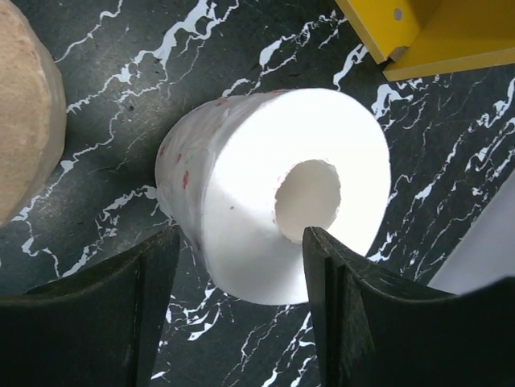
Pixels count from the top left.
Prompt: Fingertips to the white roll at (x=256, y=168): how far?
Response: about 3.4 cm

